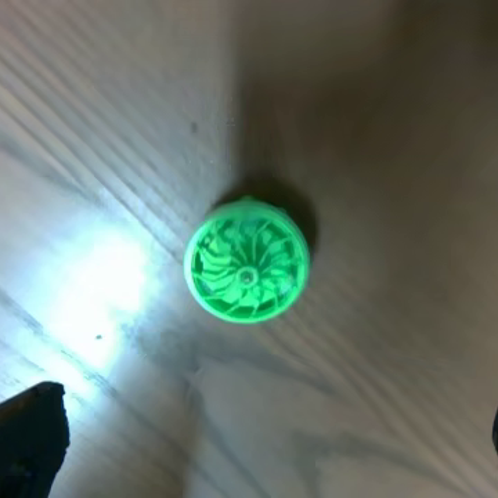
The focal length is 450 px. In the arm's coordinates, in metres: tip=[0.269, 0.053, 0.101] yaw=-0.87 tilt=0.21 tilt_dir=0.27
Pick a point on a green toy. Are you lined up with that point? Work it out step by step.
Green toy: pixel (248, 257)
Where the gripper would land: (251, 273)
Gap right in the image ≈ -0.001 m
Gap up in the image ≈ 0.006 m
Image right, in the arm's axes = (cos(yaw), sin(yaw)) = (cos(-0.87), sin(-0.87)) = (0.645, -0.764)
Image up, in the arm's axes = (-sin(yaw), cos(yaw)) = (0.764, 0.645)
Move = gap right · image right + gap up · image up = -0.001 · (0.645, -0.764) + 0.006 · (0.764, 0.645) = (0.004, 0.005) m
New position = tip + move = (0.269, 0.053) + (0.004, 0.005) = (0.273, 0.058) m
Length of the move = √(0.004² + 0.005²) = 0.006 m
Lined up (within 0.02 m)? 0.006 < 0.02, so yes
